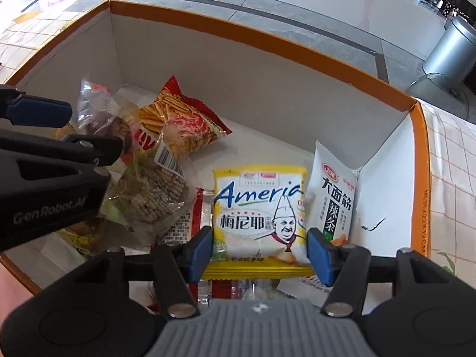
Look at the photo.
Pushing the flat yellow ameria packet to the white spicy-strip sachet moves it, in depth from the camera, farther
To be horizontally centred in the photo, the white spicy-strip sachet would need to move left.
